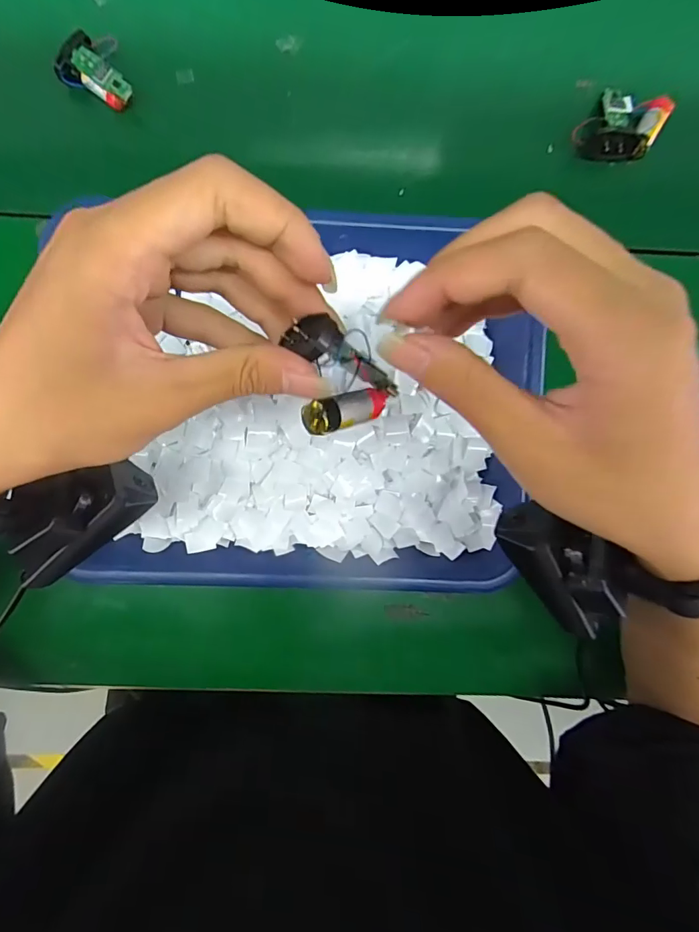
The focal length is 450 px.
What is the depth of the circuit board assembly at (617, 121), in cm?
32.7
